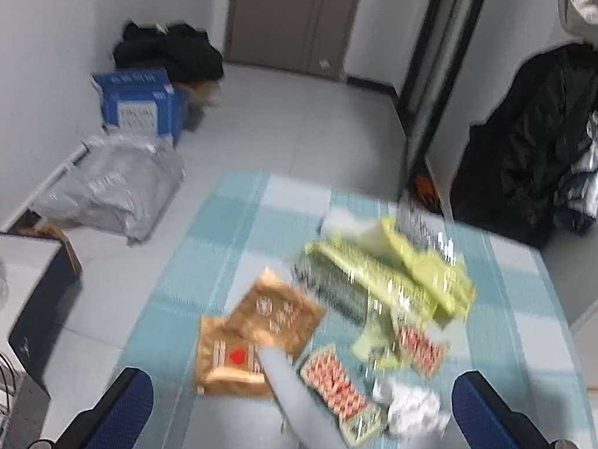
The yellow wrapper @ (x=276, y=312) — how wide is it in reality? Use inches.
The yellow wrapper @ (x=276, y=312) is roughly 2.5 in across.
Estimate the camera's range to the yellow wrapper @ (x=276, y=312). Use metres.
The distance between the lens and the yellow wrapper @ (x=276, y=312) is 0.282 m.
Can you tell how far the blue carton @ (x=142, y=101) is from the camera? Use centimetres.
Along the camera's viewing axis, the blue carton @ (x=142, y=101) is 105.4 cm out.
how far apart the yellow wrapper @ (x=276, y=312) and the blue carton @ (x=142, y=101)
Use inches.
The yellow wrapper @ (x=276, y=312) and the blue carton @ (x=142, y=101) sit about 44.7 in from each other.
